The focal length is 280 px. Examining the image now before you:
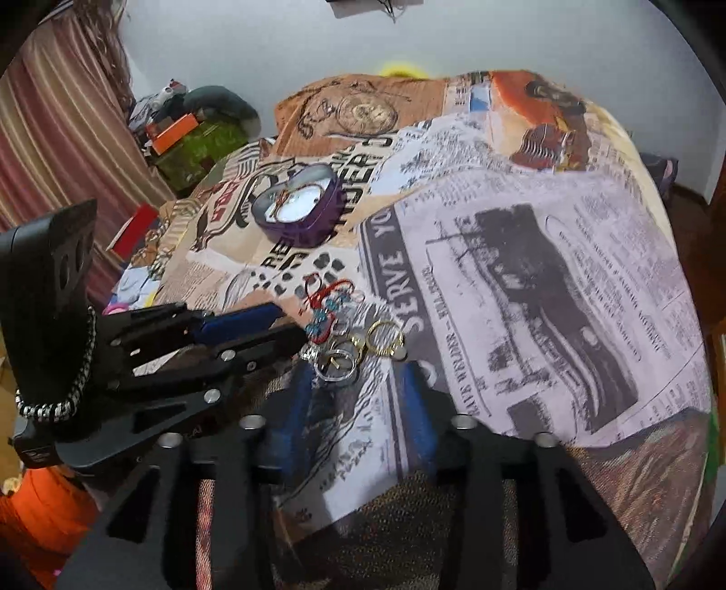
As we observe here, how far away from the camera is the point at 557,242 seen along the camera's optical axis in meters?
0.166

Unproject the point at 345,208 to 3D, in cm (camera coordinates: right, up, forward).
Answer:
(-0.8, 9.6, 28.4)

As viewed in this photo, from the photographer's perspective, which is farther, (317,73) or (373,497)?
(317,73)

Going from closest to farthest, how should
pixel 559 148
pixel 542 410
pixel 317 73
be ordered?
1. pixel 542 410
2. pixel 559 148
3. pixel 317 73

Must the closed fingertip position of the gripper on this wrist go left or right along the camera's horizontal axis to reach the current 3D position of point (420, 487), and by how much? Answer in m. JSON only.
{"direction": "right", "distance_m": 0.023}

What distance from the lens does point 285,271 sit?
203 millimetres

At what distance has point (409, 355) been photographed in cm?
13.5

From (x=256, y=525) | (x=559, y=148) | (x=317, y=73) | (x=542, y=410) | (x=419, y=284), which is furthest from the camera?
(x=317, y=73)

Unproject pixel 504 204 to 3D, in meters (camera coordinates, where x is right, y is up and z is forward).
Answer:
(0.118, 0.075, 0.188)

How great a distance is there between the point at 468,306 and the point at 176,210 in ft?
3.496

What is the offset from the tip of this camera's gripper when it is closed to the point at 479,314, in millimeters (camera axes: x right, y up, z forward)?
(66, 29, 10)

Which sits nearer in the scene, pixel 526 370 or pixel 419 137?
pixel 526 370

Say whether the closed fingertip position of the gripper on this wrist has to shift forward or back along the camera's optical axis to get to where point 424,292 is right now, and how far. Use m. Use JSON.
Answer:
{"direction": "forward", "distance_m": 0.028}

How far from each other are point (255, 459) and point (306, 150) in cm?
56.8

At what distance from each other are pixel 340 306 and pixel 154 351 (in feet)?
0.388

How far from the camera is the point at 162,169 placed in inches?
52.01

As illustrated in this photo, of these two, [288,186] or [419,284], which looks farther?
[288,186]

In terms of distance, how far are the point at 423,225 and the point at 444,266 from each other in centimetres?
4.0

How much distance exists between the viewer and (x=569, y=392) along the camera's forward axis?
96 mm

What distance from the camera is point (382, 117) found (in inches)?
19.51

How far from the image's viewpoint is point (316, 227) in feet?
0.835

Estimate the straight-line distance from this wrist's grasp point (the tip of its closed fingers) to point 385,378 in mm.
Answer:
14

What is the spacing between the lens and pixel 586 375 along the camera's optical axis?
3.93 inches

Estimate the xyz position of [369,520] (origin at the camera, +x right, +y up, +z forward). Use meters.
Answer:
(0.005, -0.075, 0.074)

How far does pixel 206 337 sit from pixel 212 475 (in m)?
0.101

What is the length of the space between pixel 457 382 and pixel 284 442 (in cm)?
8.2

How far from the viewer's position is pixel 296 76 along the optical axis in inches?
44.25
